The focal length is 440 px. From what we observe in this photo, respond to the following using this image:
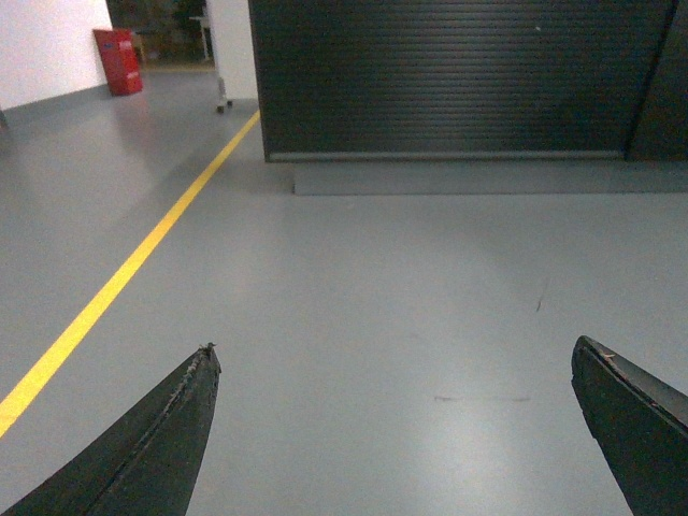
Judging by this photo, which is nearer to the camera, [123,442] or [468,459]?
[123,442]

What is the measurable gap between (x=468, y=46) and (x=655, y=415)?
159.8 centimetres

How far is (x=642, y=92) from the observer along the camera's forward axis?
1519mm

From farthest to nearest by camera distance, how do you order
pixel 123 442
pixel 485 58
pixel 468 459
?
pixel 485 58 → pixel 468 459 → pixel 123 442

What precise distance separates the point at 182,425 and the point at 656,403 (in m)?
0.09

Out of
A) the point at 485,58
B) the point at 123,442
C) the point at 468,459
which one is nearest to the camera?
the point at 123,442

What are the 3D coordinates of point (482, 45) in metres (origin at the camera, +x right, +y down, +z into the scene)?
(0.430, -0.747, 1.440)

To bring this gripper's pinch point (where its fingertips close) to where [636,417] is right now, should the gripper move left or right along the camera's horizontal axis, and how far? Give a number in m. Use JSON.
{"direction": "right", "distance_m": 0.043}

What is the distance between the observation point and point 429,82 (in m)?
1.48

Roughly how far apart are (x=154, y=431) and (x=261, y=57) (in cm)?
159.9

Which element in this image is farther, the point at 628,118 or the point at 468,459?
the point at 628,118

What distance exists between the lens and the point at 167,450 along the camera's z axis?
7.8 cm

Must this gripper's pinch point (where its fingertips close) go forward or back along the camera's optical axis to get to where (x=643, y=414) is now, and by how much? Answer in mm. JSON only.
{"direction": "back", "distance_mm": 23}

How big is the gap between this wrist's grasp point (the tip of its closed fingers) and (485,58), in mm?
1608

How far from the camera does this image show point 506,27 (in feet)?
4.63

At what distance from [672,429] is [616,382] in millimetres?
13

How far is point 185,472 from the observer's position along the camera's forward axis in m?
0.08

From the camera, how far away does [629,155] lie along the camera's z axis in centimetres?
161.7

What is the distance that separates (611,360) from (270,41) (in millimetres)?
1580

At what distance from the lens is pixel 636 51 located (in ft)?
4.75

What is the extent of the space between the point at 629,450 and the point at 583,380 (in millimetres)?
17

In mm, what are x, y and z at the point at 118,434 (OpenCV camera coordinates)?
(-40, 28, 73)

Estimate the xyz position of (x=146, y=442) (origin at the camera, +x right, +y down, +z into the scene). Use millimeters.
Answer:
(-34, 29, 72)

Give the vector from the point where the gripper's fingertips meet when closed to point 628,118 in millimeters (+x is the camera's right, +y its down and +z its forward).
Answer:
(989, -568, 1460)

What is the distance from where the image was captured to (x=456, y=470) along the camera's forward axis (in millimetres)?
724

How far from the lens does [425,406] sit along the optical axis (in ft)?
2.70

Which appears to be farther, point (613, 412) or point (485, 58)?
point (485, 58)
